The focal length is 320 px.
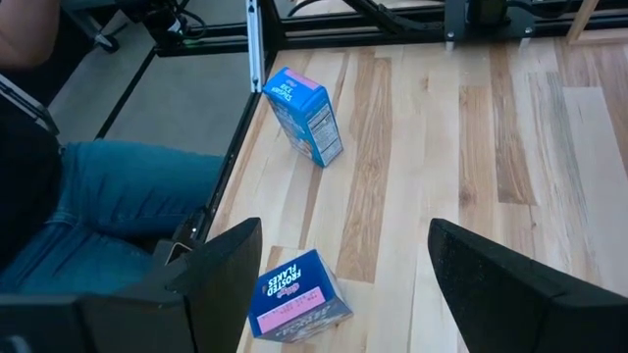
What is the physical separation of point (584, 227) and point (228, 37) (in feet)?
2.20

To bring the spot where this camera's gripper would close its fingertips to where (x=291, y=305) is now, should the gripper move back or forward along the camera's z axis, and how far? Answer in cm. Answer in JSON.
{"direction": "forward", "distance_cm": 13.9}

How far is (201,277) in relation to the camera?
0.215 ft

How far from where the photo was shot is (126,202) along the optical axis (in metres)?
0.57

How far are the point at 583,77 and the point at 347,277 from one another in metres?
0.42

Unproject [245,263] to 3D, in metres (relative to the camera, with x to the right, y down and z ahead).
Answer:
(-0.019, 0.023, 0.088)

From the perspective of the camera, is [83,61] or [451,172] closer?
[451,172]

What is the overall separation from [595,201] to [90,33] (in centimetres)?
304.6

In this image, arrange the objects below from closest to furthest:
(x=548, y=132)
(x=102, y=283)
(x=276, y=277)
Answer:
(x=276, y=277) → (x=548, y=132) → (x=102, y=283)

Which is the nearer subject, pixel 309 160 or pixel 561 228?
pixel 561 228

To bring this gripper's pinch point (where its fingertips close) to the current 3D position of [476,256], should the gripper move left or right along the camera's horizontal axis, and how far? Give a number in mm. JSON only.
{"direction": "right", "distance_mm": 29}

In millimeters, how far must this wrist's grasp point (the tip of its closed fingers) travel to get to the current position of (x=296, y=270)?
162

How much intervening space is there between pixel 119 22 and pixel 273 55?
2763mm

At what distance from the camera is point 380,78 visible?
0.52 metres

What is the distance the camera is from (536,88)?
44.4cm

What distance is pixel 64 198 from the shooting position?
1.885 feet

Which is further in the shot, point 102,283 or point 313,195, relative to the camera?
point 102,283

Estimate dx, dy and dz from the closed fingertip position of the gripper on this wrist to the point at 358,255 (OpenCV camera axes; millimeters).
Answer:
(40, 71, 272)

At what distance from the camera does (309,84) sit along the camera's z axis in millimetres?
363

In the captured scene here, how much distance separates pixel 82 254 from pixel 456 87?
67.2cm

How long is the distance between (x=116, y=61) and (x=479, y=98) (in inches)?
107.25

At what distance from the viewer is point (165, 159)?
1.900ft

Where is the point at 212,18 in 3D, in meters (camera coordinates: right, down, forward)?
(-0.775, -1.212, 2.363)

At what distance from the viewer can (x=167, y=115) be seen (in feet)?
6.34

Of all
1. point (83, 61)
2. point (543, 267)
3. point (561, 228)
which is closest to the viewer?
point (543, 267)

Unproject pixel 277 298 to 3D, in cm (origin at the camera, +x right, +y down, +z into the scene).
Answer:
(-3.1, 9.4, 25.3)

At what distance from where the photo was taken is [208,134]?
1767 millimetres
